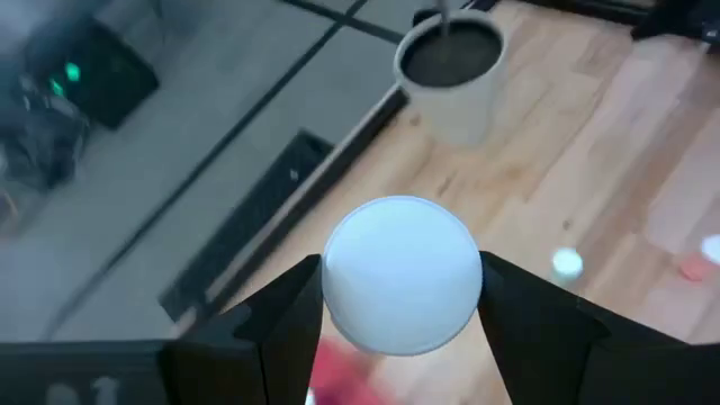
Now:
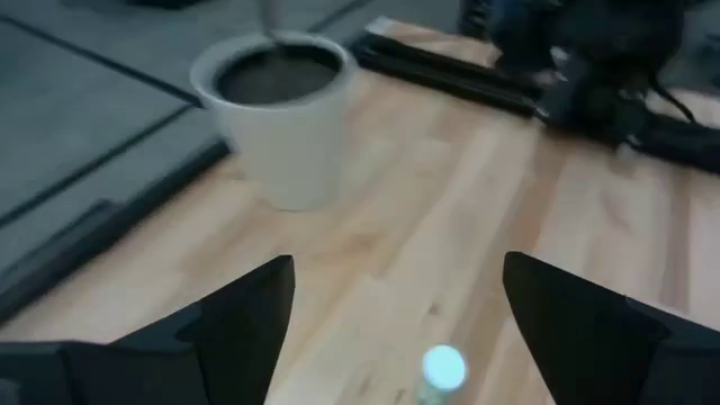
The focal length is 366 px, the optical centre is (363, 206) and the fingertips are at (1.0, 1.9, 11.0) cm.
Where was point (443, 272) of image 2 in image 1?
[578, 196]
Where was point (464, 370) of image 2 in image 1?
[581, 265]
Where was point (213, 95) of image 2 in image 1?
[400, 74]
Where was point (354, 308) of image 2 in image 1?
[505, 223]
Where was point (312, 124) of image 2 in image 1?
[476, 94]
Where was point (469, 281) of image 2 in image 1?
[600, 204]
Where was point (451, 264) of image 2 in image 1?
[586, 190]
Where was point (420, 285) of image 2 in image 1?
[557, 206]
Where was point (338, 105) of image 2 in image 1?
[496, 76]
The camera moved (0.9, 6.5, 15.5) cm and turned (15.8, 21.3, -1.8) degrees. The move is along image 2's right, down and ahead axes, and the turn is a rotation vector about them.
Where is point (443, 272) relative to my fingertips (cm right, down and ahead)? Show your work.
In image 1: (578, 196)
Lens distortion: small
With the camera's turn undone = (578, 196) rotated by (-15.8, -21.3, 1.8) degrees = (424, 299)
Parallax in y = 299 - 272 = 27 px
Pixels from centre = 299 - 206 = 93 px
Depth = (focal length * move down - pixels from centre * move ahead) / parallax = (366 * 6.5 - 93 * 15.5) / 27 = (2379 - 1441.5) / 27 = 937.5 / 27 = 34.7 cm
Right of the camera: about 7.7 cm
Down from the camera: about 6.4 cm
Offset = (right, down, depth) - fingertips = (7.7, 6.4, 34.7) - (1.0, 1.9, 11.0) = (6.7, 4.5, 23.7) cm
Is that point where the fingertips would close? no
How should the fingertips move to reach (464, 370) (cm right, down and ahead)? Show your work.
In image 1: (581, 265)
Lens distortion: small, but the parallax is too slight for a reliable depth
Depth by eye: about 22.4 cm
Right of the camera: about 6.2 cm
Down from the camera: about 10.2 cm
Offset = (right, down, depth) - fingertips = (6.2, 10.2, 22.4) - (1.0, 1.9, 11.0) = (5.2, 8.3, 11.4) cm
Is that point where the fingertips would close? no
